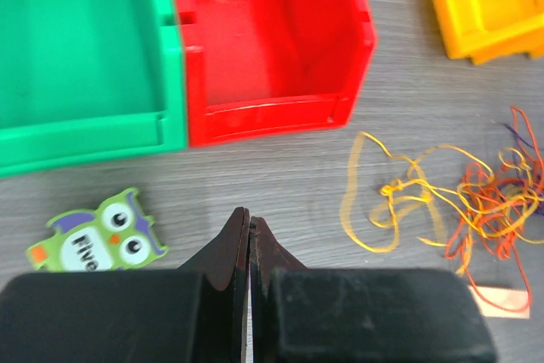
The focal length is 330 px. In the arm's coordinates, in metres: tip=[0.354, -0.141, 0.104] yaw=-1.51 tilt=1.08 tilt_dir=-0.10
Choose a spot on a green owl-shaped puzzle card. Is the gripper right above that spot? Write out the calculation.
Green owl-shaped puzzle card: at (103, 240)
Spot straight below the gripper: (214, 229)
Error right in the picture ~ -0.071 m
Error up in the picture ~ -0.008 m
Picture right, in the arm's axes = (cos(yaw), sin(yaw)) = (cos(-1.51), sin(-1.51)) = (0.061, -0.998)
Picture up, in the arm's axes = (-sin(yaw), cos(yaw)) = (0.998, 0.061)
Move = error right * picture right + error up * picture up = -0.071 * (0.061, -0.998) + (-0.008) * (0.998, 0.061) = (-0.012, 0.070) m
New position = tip + move = (0.354, -0.141) + (-0.012, 0.070) = (0.342, -0.071) m
Distance to move = sqrt((-0.012)**2 + 0.070**2) = 0.071 m
Lined up (within 0.02 m)? 0.071 >= 0.02, so no
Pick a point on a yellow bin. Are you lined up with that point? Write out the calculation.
Yellow bin: at (481, 18)
Spot straight below the gripper: (214, 229)
Error right in the picture ~ 0.224 m
Error up in the picture ~ 0.185 m
Picture right, in the arm's axes = (cos(yaw), sin(yaw)) = (cos(-1.51), sin(-1.51)) = (0.061, -0.998)
Picture up, in the arm's axes = (-sin(yaw), cos(yaw)) = (0.998, 0.061)
Move = error right * picture right + error up * picture up = 0.224 * (0.061, -0.998) + 0.185 * (0.998, 0.061) = (0.198, -0.212) m
New position = tip + move = (0.354, -0.141) + (0.198, -0.212) = (0.552, -0.353) m
Distance to move = sqrt(0.198**2 + (-0.212)**2) = 0.290 m
Lined up (within 0.02 m)? 0.290 >= 0.02, so no
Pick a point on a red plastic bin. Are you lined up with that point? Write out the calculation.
Red plastic bin: at (279, 52)
Spot straight below the gripper: (214, 229)
Error right in the picture ~ 0.049 m
Error up in the picture ~ 0.145 m
Picture right, in the arm's axes = (cos(yaw), sin(yaw)) = (cos(-1.51), sin(-1.51)) = (0.061, -0.998)
Picture up, in the arm's axes = (-sin(yaw), cos(yaw)) = (0.998, 0.061)
Move = error right * picture right + error up * picture up = 0.049 * (0.061, -0.998) + 0.145 * (0.998, 0.061) = (0.148, -0.040) m
New position = tip + move = (0.354, -0.141) + (0.148, -0.040) = (0.502, -0.181) m
Distance to move = sqrt(0.148**2 + (-0.040)**2) = 0.153 m
Lined up (within 0.02 m)? 0.153 >= 0.02, so no
